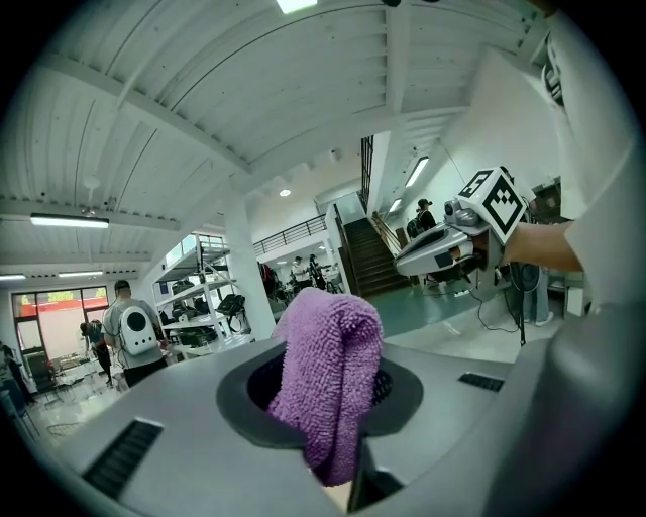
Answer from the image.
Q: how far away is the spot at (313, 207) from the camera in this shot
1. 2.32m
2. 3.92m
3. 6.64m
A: 3.
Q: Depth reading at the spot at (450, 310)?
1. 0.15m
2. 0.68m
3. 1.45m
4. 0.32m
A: 3.
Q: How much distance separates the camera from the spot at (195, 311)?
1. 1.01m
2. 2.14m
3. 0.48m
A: 2.
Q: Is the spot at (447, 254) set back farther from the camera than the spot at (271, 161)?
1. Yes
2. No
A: 2.
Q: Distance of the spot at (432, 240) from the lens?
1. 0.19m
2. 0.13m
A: 1.
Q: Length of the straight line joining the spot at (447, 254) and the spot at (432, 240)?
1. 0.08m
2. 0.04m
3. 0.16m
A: 2.
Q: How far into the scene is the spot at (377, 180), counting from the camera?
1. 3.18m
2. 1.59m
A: 1.
